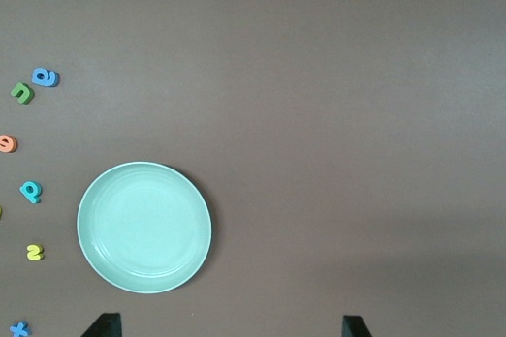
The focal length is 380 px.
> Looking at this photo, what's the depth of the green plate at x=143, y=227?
Somewhere near 57.0 centimeters.
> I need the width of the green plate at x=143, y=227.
Something like 19.8 centimeters.
